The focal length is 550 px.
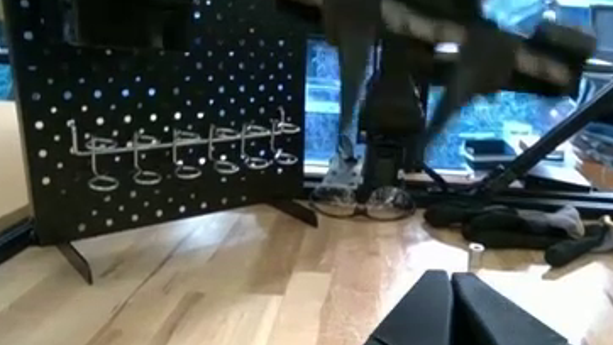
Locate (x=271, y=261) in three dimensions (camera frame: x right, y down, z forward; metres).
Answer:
(-0.034, 0.092, 0.573)

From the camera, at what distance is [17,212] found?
2.323 ft

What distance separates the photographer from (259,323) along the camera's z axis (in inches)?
17.90

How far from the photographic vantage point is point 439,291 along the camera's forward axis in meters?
0.090

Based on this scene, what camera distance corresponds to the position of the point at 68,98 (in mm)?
524

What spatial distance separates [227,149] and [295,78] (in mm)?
115

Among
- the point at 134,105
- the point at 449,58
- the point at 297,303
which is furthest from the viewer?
the point at 134,105

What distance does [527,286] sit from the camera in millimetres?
523

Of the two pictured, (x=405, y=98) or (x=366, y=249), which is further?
(x=405, y=98)

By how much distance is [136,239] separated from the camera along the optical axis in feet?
2.035

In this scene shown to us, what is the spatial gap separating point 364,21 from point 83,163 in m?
0.354

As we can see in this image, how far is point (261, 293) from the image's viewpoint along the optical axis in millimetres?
507

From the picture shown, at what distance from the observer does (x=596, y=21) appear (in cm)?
302.2

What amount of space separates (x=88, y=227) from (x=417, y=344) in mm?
537

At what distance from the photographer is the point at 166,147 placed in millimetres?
579

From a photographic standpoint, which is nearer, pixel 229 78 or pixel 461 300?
pixel 461 300

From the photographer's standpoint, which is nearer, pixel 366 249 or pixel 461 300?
pixel 461 300

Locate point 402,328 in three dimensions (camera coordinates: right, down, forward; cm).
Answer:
(1.4, 2.2, 7.6)

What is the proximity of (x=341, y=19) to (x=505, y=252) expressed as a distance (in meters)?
0.415

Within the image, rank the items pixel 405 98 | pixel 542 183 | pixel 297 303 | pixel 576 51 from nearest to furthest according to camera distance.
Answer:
pixel 576 51, pixel 297 303, pixel 405 98, pixel 542 183

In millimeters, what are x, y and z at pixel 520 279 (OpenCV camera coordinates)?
(220, 111, 536)

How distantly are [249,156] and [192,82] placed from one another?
103 mm

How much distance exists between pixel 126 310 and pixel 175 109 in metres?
0.205
